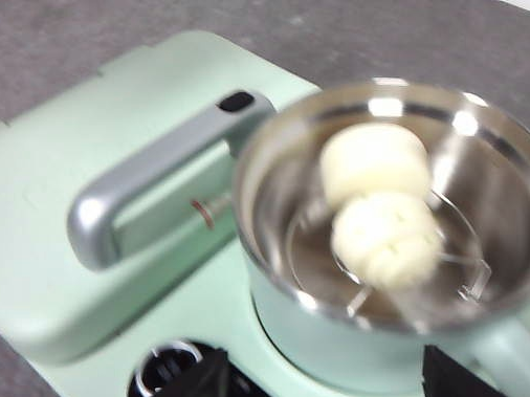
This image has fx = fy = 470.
For alignment with the smooth bun at pixel (375,159), the direction of travel is right.
In end-effector coordinates, the vertical delta from the gripper's pointing axis to the smooth bun at pixel (375,159) is 0.03 m up.
To line up with the ridged bun at pixel (389,237), the gripper must shift right.
For the fingertips to be even with the ridged bun at pixel (389,237), the arm must advance 0.10 m.
The approach depth from the fingertips to the smooth bun at pixel (375,159) is about 0.15 m.
